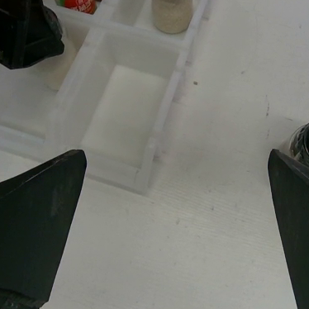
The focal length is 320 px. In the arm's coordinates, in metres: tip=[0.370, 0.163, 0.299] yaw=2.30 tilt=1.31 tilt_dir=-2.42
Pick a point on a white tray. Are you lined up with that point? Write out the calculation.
White tray: at (127, 102)
Going straight down, the gripper lands at: (181, 227)
Gap right in the picture ≈ -0.080 m
Gap up in the picture ≈ 0.169 m
Picture right, in the arm's axes = (cos(yaw), sin(yaw)) = (cos(2.30), sin(2.30)) = (-0.666, 0.746)
Picture up, in the arm's axes = (-sin(yaw), cos(yaw)) = (-0.746, -0.666)
Move = gap right · picture right + gap up · picture up = -0.080 · (-0.666, 0.746) + 0.169 · (-0.746, -0.666) = (-0.073, -0.172) m
New position = tip + move = (0.370, 0.163) + (-0.073, -0.172) = (0.297, -0.009) m
Distance to move = √((-0.073)² + (-0.172)²) = 0.187 m
Lined up (within 0.02 m)? 0.187 ≥ 0.02, so no
